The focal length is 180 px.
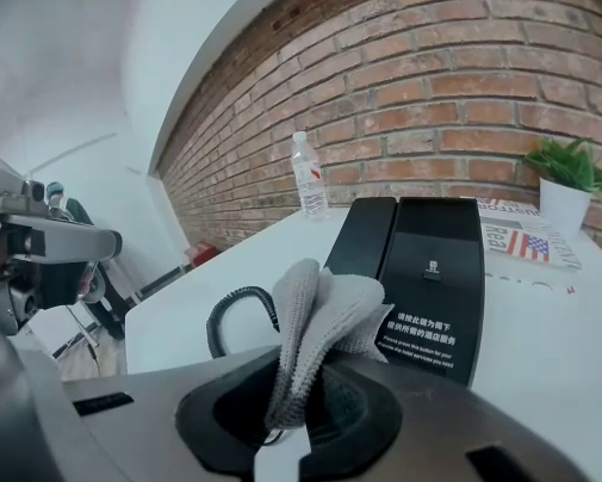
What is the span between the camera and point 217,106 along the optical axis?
0.701 m

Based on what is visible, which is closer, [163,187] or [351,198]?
[351,198]

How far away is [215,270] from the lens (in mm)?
352

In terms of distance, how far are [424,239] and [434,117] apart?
371 mm

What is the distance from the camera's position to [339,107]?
420 mm

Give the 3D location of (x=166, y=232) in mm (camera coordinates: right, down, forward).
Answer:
(-1851, -153, 2128)

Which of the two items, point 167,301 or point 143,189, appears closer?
point 167,301

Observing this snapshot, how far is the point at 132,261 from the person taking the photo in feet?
6.193

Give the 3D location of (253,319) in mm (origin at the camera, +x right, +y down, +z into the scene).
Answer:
(-57, 94, 200)

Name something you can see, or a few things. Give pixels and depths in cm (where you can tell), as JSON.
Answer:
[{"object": "cloth", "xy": [316, 309], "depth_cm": 10.0}, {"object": "cord", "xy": [216, 320]}]

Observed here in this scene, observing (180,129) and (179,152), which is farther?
(179,152)

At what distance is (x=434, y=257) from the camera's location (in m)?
0.112

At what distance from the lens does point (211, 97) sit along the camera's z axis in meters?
0.695

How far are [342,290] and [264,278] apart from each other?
0.651ft

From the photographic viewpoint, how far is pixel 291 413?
6.9 cm

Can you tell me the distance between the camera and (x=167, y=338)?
192 mm

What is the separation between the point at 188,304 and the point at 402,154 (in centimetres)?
54.3

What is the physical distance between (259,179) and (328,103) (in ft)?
1.373
